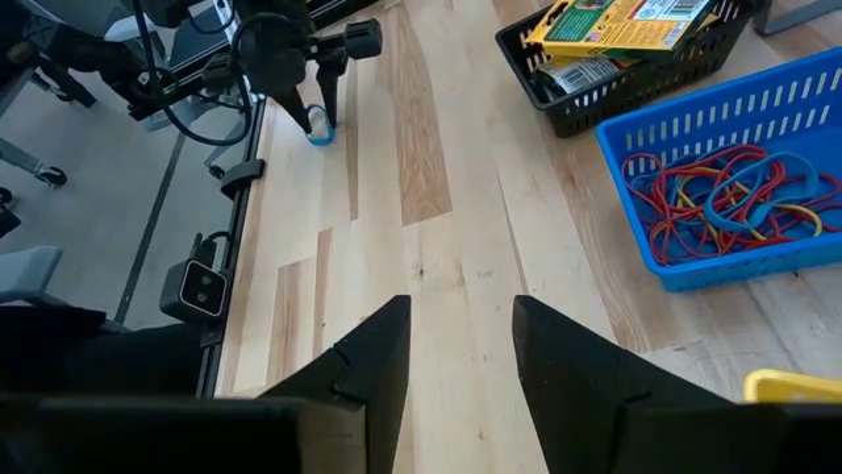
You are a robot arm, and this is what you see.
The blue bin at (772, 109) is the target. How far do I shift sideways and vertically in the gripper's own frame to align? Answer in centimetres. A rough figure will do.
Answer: right: 21 cm and up: 4 cm
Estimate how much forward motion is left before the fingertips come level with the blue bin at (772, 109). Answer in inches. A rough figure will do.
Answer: 7 in
